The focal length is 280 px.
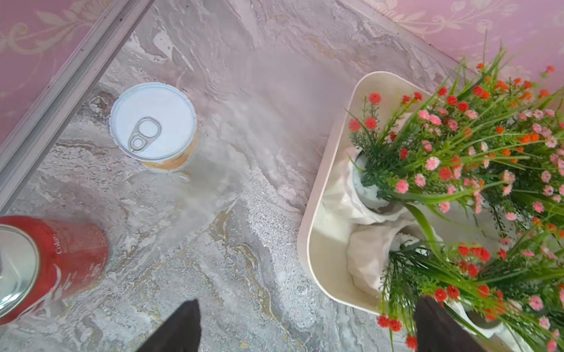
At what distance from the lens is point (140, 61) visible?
34.4 centimetres

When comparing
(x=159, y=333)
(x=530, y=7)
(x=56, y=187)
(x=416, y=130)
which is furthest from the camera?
(x=530, y=7)

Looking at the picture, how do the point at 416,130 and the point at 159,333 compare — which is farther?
the point at 416,130

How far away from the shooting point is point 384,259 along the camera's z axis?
0.922ft

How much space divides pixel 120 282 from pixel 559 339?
42.4 centimetres

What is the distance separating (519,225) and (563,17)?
296mm

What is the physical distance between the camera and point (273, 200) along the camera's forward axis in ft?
1.154

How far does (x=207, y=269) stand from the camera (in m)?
0.326

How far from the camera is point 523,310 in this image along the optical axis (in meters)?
0.238

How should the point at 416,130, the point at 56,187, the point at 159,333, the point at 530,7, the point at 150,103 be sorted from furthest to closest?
the point at 530,7, the point at 56,187, the point at 150,103, the point at 416,130, the point at 159,333

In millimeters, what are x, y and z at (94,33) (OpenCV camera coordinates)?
(-248, -179, 385)

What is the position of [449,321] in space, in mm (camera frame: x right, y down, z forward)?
(47, 38, 77)

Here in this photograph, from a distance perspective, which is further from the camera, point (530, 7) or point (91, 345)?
point (530, 7)

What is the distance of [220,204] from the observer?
0.338m

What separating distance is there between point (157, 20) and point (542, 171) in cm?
47.3

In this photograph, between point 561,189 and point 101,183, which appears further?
point 101,183

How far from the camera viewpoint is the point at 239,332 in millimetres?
323

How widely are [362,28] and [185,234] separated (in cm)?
37.6

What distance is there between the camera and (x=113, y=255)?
0.311 metres

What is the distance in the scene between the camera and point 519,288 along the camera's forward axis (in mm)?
261

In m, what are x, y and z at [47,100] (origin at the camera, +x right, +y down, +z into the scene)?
(-0.279, -0.087, 0.359)

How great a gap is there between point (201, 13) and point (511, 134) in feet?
1.265

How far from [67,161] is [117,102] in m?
0.094
